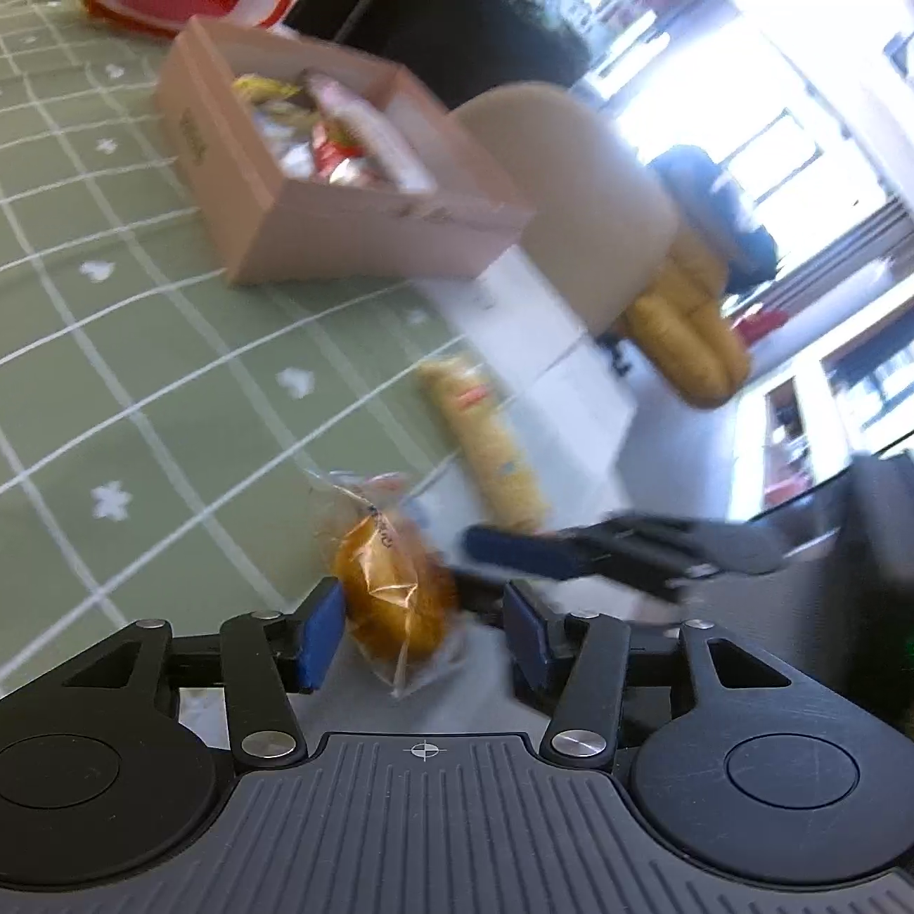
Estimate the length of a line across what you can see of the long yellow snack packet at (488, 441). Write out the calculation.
Real size ≈ 2.6 cm
Opposite edges: (465, 454), (509, 431)
Size in pixels = √((509 − 465)² + (454 − 431)²) = 50 px
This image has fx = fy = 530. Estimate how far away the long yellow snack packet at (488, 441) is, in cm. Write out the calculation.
Depth = focal length × real size ÷ size in pixels = 530 × 2.6 ÷ 50 = 27.6 cm
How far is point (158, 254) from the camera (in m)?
0.22
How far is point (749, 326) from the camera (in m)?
3.72
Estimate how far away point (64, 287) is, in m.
0.18
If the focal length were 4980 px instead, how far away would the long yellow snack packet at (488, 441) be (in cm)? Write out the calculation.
Depth = focal length × real size ÷ size in pixels = 4980 × 2.6 ÷ 50 = 259.0 cm
